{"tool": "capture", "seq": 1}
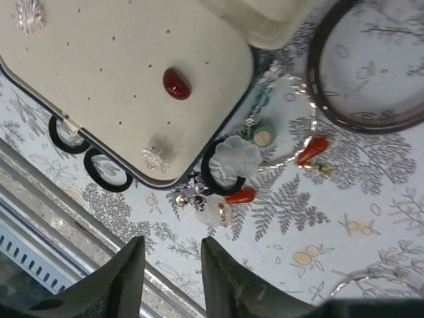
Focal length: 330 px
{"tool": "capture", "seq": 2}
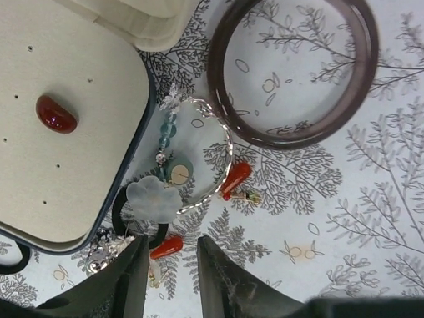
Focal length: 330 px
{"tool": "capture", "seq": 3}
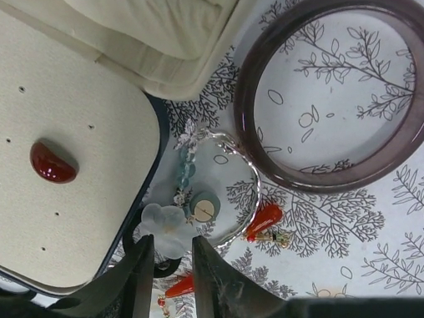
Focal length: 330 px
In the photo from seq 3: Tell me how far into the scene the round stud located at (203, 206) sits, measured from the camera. The camera is separated from the round stud located at (203, 206) by 0.15 m.
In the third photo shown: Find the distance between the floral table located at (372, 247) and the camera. Along the camera's viewing axis, the floral table located at (372, 247) is 0.16 m out.
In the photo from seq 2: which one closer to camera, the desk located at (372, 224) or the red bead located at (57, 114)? Comparing the desk located at (372, 224) and the red bead located at (57, 114), the smaller distance from the camera belongs to the red bead.
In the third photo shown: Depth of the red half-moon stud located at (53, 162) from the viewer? The distance between the camera and the red half-moon stud located at (53, 162) comes out to 0.12 m.
